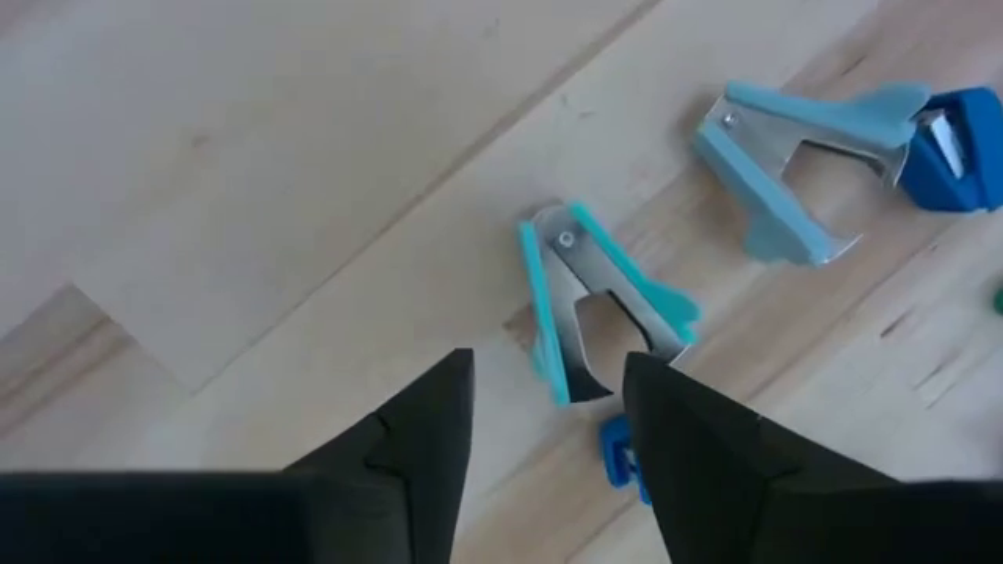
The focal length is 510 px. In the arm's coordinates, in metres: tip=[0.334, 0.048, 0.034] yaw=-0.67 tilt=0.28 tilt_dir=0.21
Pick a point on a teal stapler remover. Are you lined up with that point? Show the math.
Teal stapler remover: pixel (596, 306)
Spot straight below the gripper: (509, 324)
Offset right in the image ≈ 0.028 m
Offset up in the image ≈ 0.004 m
Image right, in the arm's axes = (cos(yaw), sin(yaw)) = (cos(-0.67), sin(-0.67)) = (0.784, -0.621)
Image up, in the arm's axes = (-sin(yaw), cos(yaw)) = (0.621, 0.784)
Move = offset right × image right + offset up × image up = 0.028 × (0.784, -0.621) + 0.004 × (0.621, 0.784) = (0.024, -0.014) m
New position = tip + move = (0.334, 0.048) + (0.024, -0.014) = (0.358, 0.034) m
Length of the move = √(0.024² + (-0.014)²) = 0.028 m
Lined up (within 0.02 m)? 0.028 ≥ 0.02, so no
